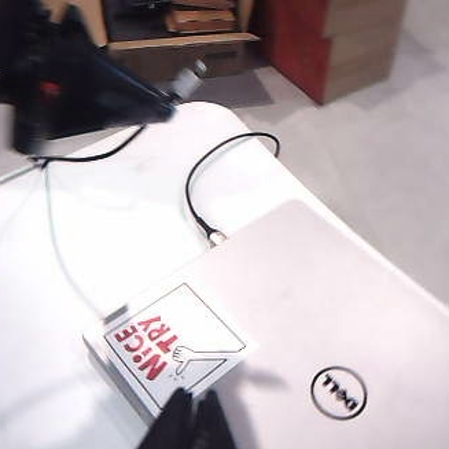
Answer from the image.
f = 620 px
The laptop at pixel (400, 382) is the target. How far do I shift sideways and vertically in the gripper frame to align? It's 10.8 cm to the right and 28.5 cm down.
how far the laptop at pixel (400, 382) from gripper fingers I estimate 39.3 cm.
